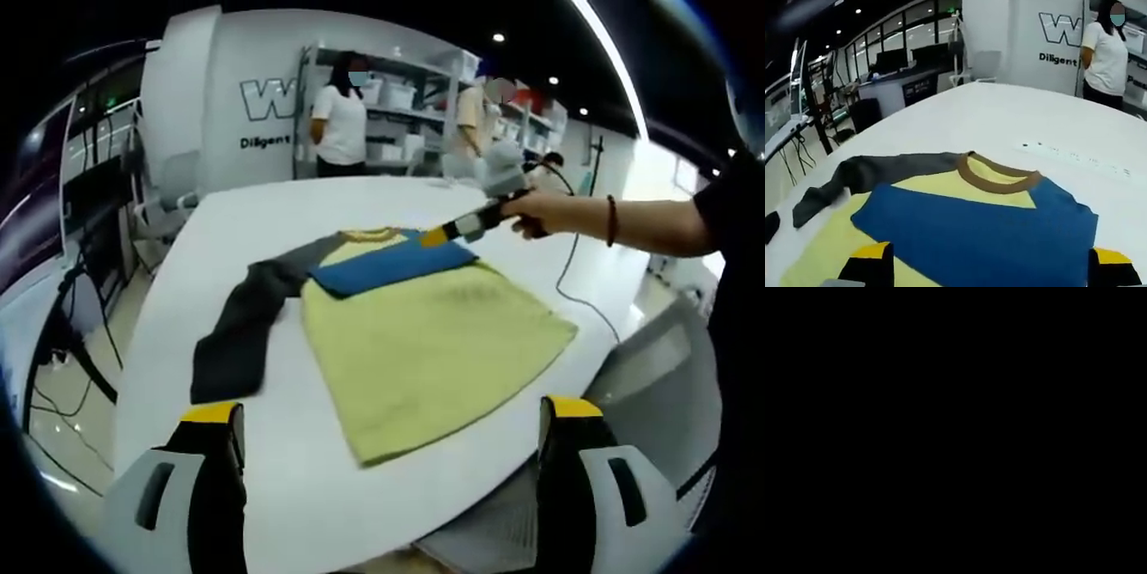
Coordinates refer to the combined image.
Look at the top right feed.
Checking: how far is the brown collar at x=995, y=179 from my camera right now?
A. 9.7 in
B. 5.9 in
A. 9.7 in
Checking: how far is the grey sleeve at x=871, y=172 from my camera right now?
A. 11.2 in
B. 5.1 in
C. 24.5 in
A. 11.2 in
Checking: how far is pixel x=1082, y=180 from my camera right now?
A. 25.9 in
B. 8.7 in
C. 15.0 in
B. 8.7 in
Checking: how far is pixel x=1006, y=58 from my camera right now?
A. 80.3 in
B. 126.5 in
A. 80.3 in
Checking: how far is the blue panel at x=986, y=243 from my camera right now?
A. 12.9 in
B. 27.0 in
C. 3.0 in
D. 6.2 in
D. 6.2 in
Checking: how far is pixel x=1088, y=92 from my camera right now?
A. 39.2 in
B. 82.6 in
A. 39.2 in
